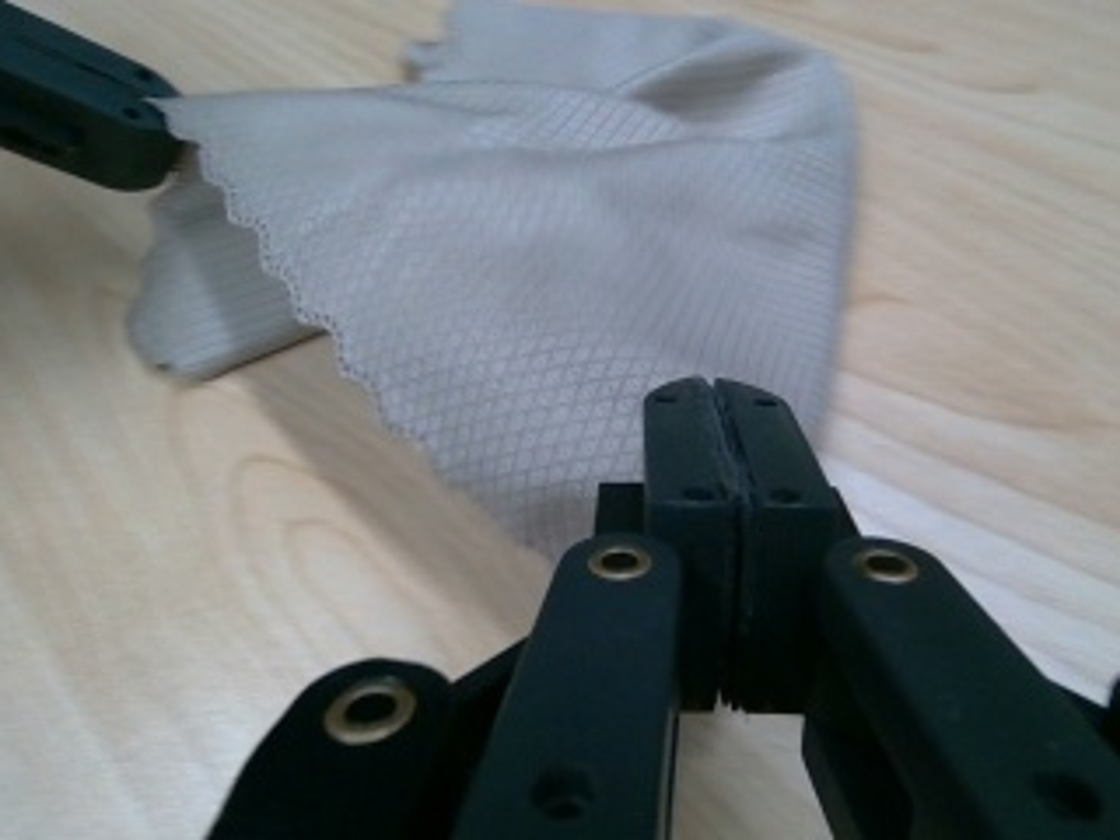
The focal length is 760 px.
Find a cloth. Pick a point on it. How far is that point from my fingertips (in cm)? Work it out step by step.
Where the fingertips would meet: pixel (705, 478), depth ≈ 11.2 cm
Cloth: pixel (484, 257), depth ≈ 13.0 cm
Ahead = object depth - fingertip depth = 13.0 - 11.2 = 1.8 cm
Right of the fingertips ≈ -3.6 cm
Down from the fingertips ≈ -3.7 cm
Distance = √(ahead² + right² + down²) = √(1.8² + (-3.6)² + (-3.7)²) = 5.5 cm
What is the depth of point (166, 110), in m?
0.154
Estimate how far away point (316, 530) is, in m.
0.153
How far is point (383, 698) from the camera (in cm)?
6.1
